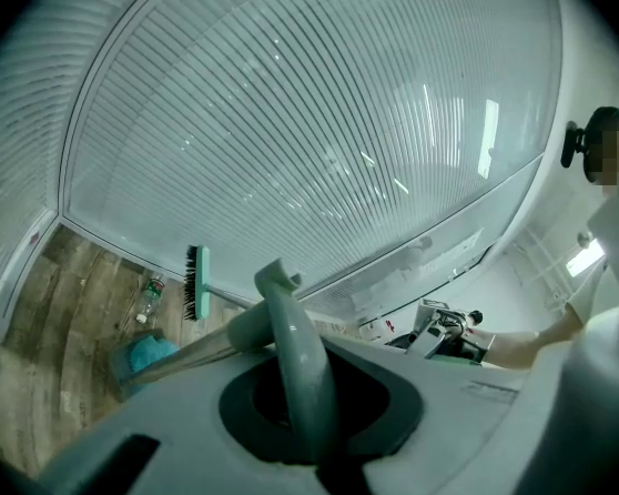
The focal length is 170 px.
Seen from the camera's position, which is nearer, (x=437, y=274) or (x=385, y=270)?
(x=385, y=270)

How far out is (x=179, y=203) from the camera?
1.450ft

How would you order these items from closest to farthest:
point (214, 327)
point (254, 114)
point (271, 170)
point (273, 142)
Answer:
point (254, 114) → point (273, 142) → point (271, 170) → point (214, 327)

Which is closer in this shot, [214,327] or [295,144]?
[295,144]

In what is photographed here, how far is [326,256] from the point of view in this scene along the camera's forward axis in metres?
0.852

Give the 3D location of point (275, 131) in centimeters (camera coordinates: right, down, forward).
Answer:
(-8.6, -30.2, 38.6)

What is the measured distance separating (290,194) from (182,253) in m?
0.498

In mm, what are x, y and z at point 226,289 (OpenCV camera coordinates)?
(-442, 218, 819)

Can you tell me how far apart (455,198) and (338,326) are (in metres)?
1.774

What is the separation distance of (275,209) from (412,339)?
53.3 centimetres

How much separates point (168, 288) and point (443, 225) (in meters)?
1.475

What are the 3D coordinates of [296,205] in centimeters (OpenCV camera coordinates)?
(-4.4, -14.7, 58.0)

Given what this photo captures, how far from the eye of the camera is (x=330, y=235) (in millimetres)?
739

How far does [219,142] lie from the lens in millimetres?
363

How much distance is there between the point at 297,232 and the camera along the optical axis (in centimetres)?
67.5

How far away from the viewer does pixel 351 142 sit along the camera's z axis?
1.484 feet

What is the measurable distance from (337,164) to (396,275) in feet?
3.452

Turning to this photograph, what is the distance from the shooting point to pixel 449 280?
7.590ft

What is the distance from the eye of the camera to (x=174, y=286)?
0.608m

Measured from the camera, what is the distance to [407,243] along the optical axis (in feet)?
2.847

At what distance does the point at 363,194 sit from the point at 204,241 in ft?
2.064

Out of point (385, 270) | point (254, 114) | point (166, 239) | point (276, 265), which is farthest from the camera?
point (385, 270)

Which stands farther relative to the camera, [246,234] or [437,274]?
[437,274]
